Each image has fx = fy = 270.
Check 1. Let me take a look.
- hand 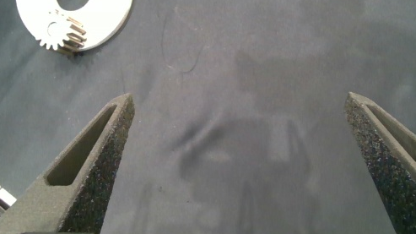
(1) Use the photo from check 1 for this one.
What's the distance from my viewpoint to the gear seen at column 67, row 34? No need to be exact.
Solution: 12 inches
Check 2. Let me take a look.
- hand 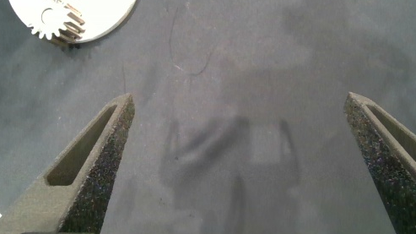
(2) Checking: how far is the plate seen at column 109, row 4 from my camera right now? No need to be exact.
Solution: 11 inches
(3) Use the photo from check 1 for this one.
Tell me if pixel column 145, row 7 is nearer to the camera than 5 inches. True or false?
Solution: False
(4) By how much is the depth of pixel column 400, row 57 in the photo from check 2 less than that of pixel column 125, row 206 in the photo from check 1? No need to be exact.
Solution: 2 inches
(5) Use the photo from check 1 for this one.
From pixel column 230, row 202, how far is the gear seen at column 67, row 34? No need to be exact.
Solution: 10 inches
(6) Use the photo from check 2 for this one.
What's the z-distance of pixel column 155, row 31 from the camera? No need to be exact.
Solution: 11 inches
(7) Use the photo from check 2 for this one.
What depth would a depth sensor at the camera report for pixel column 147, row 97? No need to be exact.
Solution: 11 inches
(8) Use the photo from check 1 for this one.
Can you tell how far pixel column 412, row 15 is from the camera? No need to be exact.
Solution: 10 inches
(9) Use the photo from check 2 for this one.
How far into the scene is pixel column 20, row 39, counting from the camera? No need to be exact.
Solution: 11 inches
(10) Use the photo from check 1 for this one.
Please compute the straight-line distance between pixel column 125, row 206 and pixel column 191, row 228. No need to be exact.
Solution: 3 inches
